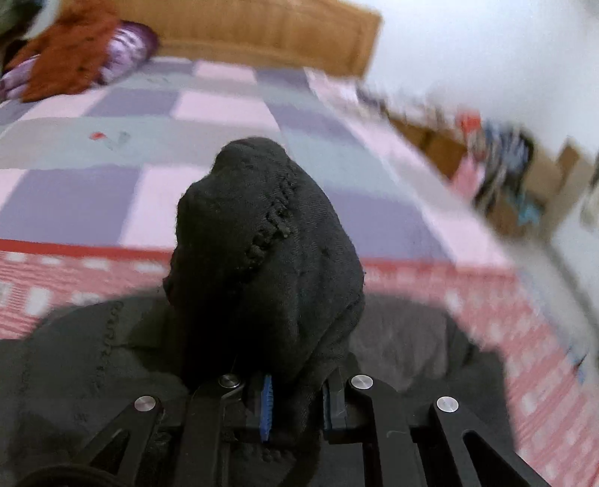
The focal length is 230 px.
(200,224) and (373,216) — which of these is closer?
(200,224)

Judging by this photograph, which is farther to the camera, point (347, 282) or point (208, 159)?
point (208, 159)

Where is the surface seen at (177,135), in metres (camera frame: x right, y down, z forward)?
(-0.233, -0.219, 0.394)

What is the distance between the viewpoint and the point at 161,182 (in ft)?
1.044

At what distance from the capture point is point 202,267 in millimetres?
83

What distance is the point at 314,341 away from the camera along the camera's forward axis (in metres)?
0.083

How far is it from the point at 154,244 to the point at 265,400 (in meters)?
0.256

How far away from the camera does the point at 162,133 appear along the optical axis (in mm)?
385

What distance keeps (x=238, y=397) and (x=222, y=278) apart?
0.043 metres

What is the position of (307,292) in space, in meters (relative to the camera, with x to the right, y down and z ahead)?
(0.003, 0.016, 0.086)

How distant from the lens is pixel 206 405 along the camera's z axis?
62mm

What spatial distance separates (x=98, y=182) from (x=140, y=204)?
0.343 feet

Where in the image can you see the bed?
(232, 109)

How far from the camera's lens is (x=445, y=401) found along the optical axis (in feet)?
0.190

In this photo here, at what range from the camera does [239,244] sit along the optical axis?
78 mm

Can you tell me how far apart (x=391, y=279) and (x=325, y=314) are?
9.75 inches

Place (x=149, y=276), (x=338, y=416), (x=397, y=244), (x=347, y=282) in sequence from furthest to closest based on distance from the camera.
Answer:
(x=397, y=244) > (x=149, y=276) > (x=347, y=282) > (x=338, y=416)

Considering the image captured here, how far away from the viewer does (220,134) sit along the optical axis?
1.400ft
